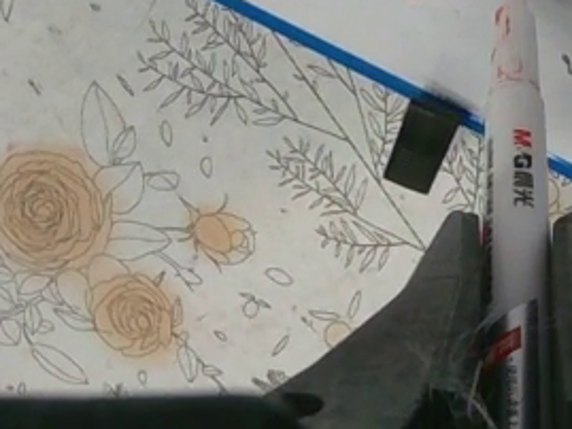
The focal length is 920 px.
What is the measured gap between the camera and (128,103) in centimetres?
29.5

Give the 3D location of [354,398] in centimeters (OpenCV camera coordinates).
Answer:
(0.6, 1.5, 7.8)

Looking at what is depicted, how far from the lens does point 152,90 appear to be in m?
0.291

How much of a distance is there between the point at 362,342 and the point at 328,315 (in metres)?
0.199

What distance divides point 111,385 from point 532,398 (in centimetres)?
23.4

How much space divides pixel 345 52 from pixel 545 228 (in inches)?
4.85

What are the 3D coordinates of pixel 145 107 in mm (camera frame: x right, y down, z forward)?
(-40, -33, 293)

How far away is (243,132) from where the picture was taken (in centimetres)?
28.6

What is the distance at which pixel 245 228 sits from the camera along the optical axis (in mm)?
293

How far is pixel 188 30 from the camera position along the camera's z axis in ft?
0.930

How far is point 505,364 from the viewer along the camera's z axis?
0.350 feet

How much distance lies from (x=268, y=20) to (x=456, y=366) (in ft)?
0.555

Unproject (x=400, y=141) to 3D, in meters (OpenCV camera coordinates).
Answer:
(0.029, -0.018, 0.232)

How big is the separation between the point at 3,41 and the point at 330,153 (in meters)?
0.105

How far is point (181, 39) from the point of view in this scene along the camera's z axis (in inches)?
11.21

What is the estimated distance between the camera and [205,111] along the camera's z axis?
28.8 centimetres

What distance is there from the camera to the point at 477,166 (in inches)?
10.44

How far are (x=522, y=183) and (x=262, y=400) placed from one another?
0.092 metres
